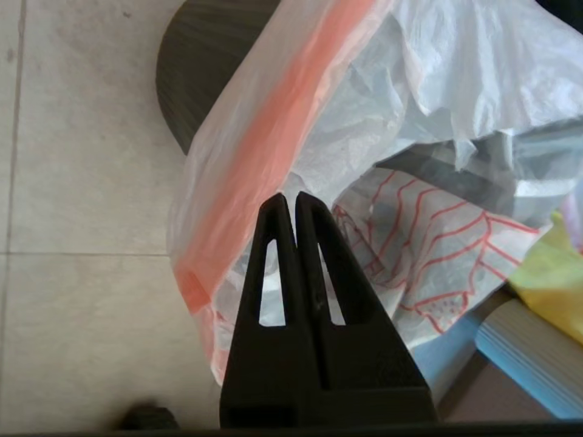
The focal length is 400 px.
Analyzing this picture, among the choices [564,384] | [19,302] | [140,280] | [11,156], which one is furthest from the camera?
[564,384]

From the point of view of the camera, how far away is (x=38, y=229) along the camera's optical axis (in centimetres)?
38.4

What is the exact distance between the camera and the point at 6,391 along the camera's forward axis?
0.457 metres

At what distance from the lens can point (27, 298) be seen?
1.354 ft

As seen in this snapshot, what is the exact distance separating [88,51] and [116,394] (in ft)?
1.538

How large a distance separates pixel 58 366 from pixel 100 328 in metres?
0.075

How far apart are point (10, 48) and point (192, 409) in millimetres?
591

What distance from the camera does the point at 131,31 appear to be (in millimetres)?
349

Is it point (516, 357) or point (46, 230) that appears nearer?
point (46, 230)

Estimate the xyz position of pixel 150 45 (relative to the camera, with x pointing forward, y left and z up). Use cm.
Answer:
(36.3, 13.5, 16.5)

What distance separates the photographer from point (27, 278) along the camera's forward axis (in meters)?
0.402

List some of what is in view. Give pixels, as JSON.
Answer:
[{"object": "new bag", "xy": [417, 255]}, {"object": "dark bin wall", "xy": [186, 79]}, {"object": "pink-orange hem", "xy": [259, 164]}]

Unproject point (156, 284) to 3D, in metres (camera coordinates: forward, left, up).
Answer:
(0.491, 0.175, -0.084)

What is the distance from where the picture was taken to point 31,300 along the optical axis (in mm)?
417

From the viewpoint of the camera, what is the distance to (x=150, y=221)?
44.6 cm

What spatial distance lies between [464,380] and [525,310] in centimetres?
51.1

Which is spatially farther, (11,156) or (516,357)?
(516,357)

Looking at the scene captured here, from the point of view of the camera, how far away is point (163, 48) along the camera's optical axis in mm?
365
